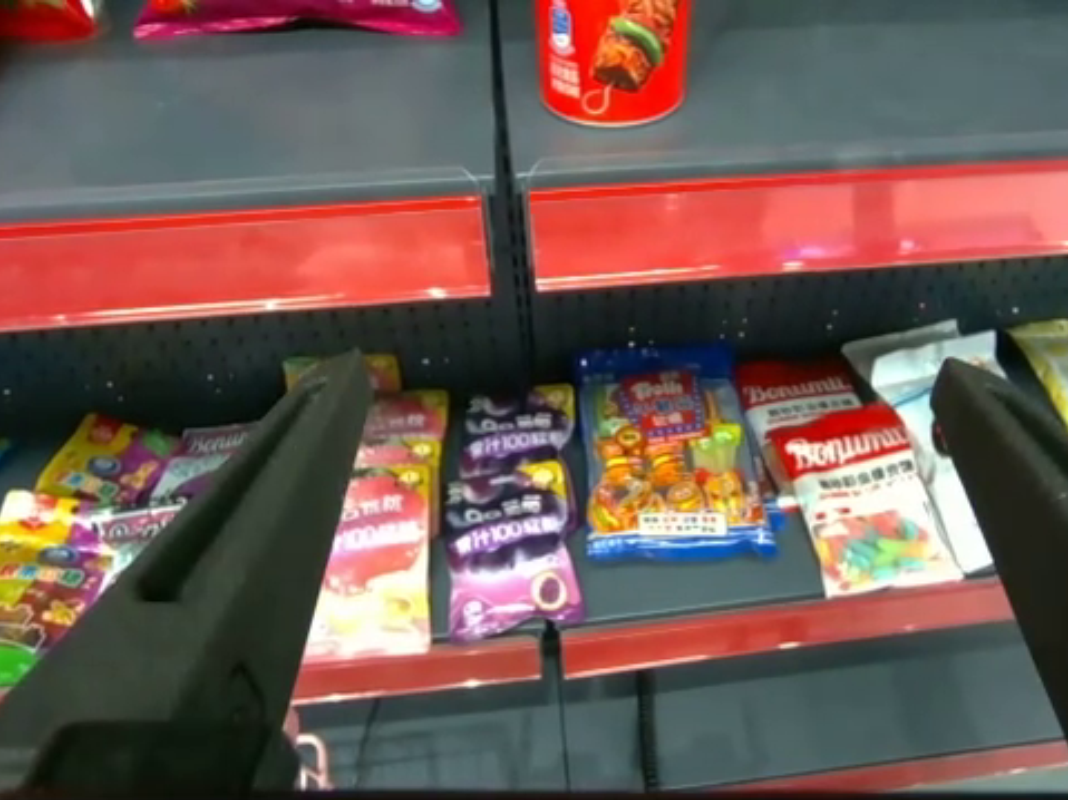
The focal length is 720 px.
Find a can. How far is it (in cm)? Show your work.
Position in the image: (609, 41)
Edge pixels: (540, 63), (685, 63)
Size in the image = 685 - 540 = 145 px
Real size ≈ 6.2 cm
Distance = focal length · real size / size in the image = 720 · 6.2 / 145 = 30.8 cm
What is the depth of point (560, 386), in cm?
73.6
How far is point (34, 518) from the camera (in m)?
0.643
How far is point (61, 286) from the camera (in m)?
0.272
